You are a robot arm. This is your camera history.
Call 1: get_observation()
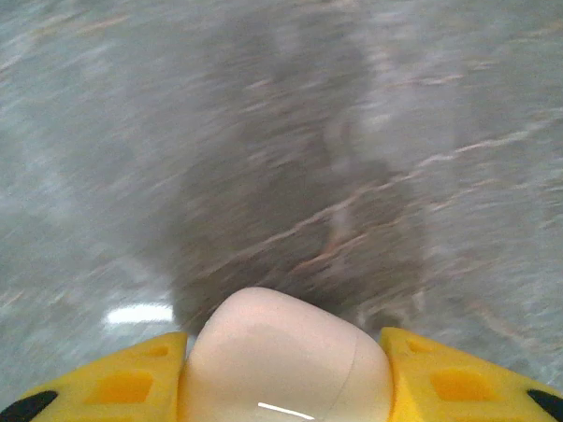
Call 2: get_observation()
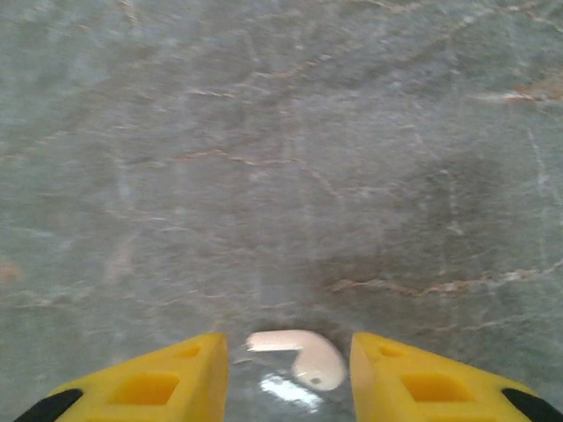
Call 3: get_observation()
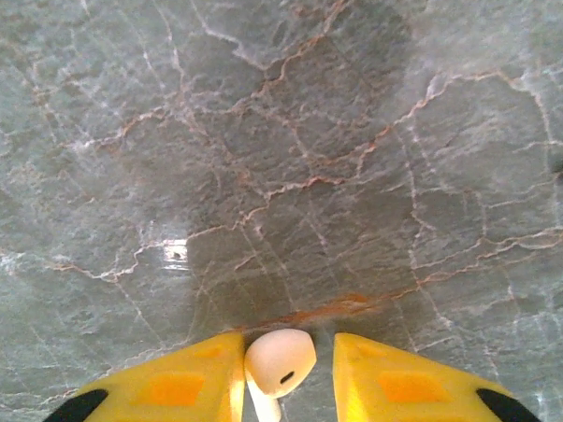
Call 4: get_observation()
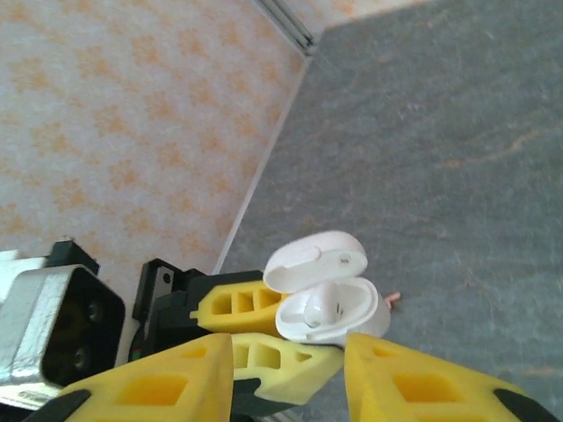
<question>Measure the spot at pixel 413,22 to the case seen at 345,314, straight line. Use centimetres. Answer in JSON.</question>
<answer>{"answer_cm": 64.8}</answer>
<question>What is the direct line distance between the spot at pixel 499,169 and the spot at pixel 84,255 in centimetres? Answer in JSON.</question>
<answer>{"answer_cm": 45.5}</answer>
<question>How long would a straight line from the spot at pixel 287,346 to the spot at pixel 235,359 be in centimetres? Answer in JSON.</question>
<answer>{"answer_cm": 2.4}</answer>
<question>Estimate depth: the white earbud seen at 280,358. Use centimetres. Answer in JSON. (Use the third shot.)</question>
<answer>{"answer_cm": 8.7}</answer>
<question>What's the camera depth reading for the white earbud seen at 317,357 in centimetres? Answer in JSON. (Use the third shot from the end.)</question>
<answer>{"answer_cm": 11.5}</answer>
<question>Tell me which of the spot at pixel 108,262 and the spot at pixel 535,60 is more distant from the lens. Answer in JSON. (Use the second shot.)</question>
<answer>{"answer": "spot at pixel 108,262"}</answer>
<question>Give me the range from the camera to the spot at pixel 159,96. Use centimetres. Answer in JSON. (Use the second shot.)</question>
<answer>{"answer_cm": 14.2}</answer>
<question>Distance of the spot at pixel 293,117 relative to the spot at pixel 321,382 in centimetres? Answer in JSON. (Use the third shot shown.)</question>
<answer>{"answer_cm": 7.0}</answer>
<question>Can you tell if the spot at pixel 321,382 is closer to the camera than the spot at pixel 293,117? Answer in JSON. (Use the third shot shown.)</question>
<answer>{"answer": false}</answer>
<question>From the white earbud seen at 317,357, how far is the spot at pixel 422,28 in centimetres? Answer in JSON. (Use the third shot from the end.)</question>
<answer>{"answer_cm": 10.4}</answer>
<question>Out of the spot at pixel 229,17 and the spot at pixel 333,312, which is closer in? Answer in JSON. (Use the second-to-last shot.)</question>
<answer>{"answer": "spot at pixel 229,17"}</answer>
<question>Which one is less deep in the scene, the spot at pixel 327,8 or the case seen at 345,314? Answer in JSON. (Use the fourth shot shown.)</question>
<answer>{"answer": "case seen at 345,314"}</answer>
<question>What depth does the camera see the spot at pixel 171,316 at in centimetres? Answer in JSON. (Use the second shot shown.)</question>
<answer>{"answer_cm": 14.4}</answer>
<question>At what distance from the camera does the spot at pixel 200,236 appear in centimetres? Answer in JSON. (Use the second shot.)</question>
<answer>{"answer_cm": 13.7}</answer>
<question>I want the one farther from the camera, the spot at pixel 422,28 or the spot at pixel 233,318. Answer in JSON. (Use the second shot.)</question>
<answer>{"answer": "spot at pixel 233,318"}</answer>
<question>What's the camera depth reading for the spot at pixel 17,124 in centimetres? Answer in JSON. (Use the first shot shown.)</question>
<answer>{"answer_cm": 8.2}</answer>
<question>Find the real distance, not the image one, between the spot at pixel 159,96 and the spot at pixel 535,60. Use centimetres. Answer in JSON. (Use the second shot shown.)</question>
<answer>{"answer_cm": 12.4}</answer>
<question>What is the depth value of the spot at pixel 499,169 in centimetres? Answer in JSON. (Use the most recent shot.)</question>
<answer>{"answer_cm": 43.9}</answer>
